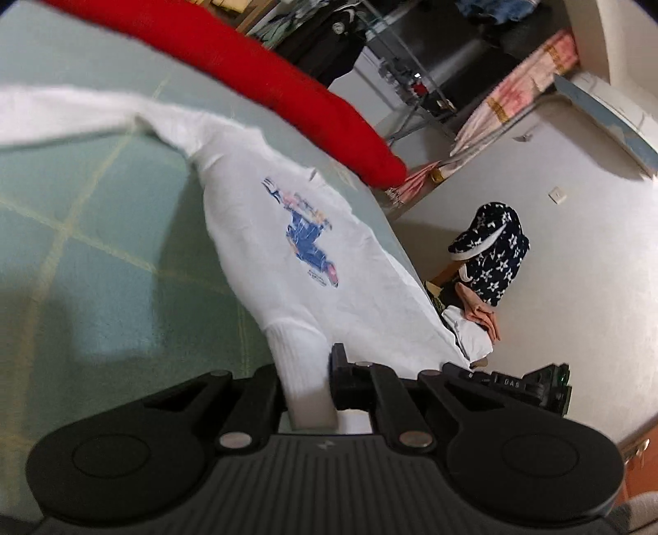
Check: point column 482, row 97 nearer than 410 cm to camera? True or false?
Answer: true
Estimate how far from the lens point column 540, row 175 is. Tell me briefly.
Answer: Roughly 147 cm from the viewpoint.
What's the z-distance of point column 520, row 154 from the camera? Tell me briefly.
Answer: 159 cm from the camera.
Tell me the distance from the camera to point column 357, row 222. Tell me briefly.
Answer: Around 59 cm.
